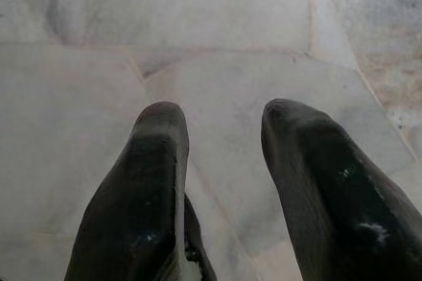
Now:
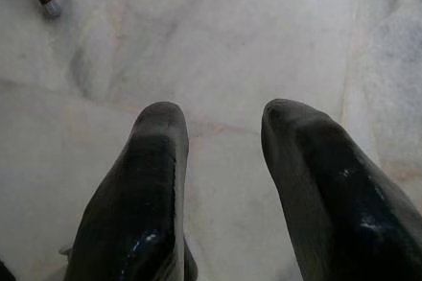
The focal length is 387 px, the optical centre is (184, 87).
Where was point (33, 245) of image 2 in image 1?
[34, 190]
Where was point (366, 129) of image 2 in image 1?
[337, 28]
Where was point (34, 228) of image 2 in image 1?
[33, 174]
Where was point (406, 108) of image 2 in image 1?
[372, 3]
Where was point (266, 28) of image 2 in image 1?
out of view
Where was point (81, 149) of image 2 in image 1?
[67, 92]
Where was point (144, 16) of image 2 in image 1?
out of view
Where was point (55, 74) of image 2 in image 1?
[32, 26]
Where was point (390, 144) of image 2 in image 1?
[363, 38]
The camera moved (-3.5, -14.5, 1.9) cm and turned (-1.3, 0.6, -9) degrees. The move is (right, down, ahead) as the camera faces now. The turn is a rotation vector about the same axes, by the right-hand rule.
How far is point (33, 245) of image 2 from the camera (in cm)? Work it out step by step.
In image 1: (34, 190)
Lens distortion: small
With the camera's turn undone = (34, 190) rotated by (1.3, -0.6, 9) degrees = (17, 156)
Shift in y = 156 − 245 = -89 px
Pixels from centre = 156 − 87 = 69 px
Depth = (focal length × move down − pixels from centre × move ahead) ÷ shift = (387 × (-14.5) − 69 × 1.9) ÷ (-89) = (-5611.5 − 131.1) ÷ (-89) = -5742.6 ÷ (-89) = 64.5 cm
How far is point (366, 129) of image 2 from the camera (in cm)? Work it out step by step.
In image 1: (337, 28)
Lens distortion: small
With the camera's turn undone = (337, 28) rotated by (1.3, -0.6, 9) degrees = (341, 44)
Shift in y = 44 − 129 = -85 px
Pixels from centre = 44 − 87 = -43 px
Depth = (focal length × move down − pixels from centre × move ahead) ÷ shift = (387 × (-14.5) − (-43) × 1.9) ÷ (-85) = (-5611.5 − (-81.7)) ÷ (-85) = -5529.8 ÷ (-85) = 65.1 cm
